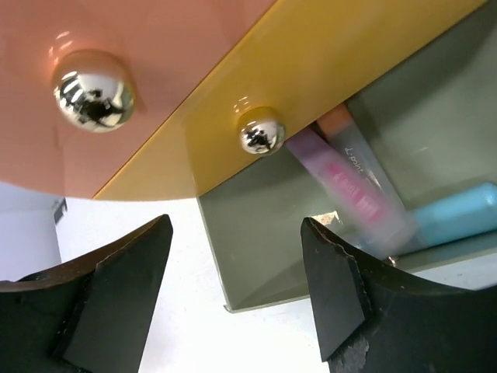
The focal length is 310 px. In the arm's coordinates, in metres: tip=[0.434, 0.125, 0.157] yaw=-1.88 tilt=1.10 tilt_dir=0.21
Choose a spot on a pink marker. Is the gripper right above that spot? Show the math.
Pink marker: pixel (385, 223)
Going straight down, the gripper lands at: (347, 213)
Offset right in the picture ≈ 0.036 m
Offset up in the picture ≈ -0.003 m
Picture right, in the arm's axes = (cos(yaw), sin(yaw)) = (cos(-1.88), sin(-1.88)) = (-0.304, -0.953)
Picture up, in the arm's axes = (-sin(yaw), cos(yaw)) = (0.953, -0.304)
Move = offset right × picture right + offset up × picture up = 0.036 × (-0.304, -0.953) + (-0.003) × (0.953, -0.304) = (-0.014, -0.033) m
Goal = tip + move = (0.434, 0.125) + (-0.014, -0.033) = (0.420, 0.092) m
Length of the move = √((-0.014)² + (-0.033)²) = 0.036 m
Lined up (within 0.02 m)? 0.036 ≥ 0.02, so no
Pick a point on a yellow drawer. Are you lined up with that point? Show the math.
Yellow drawer: pixel (311, 52)
Going straight down, the gripper lands at: (347, 213)
Offset right in the picture ≈ 0.048 m (measured parallel to the ground, though from here the point appears left of the landing spot)
Offset up in the picture ≈ 0.067 m
Picture right, in the arm's axes = (cos(yaw), sin(yaw)) = (cos(-1.88), sin(-1.88)) = (-0.304, -0.953)
Picture up, in the arm's axes = (-sin(yaw), cos(yaw)) = (0.953, -0.304)
Move = offset right × picture right + offset up × picture up = 0.048 × (-0.304, -0.953) + 0.067 × (0.953, -0.304) = (0.049, -0.066) m
Goal = tip + move = (0.434, 0.125) + (0.049, -0.066) = (0.483, 0.059) m
Length of the move = √(0.049² + (-0.066)²) = 0.082 m
Lined up (within 0.02 m)? 0.082 ≥ 0.02, so no
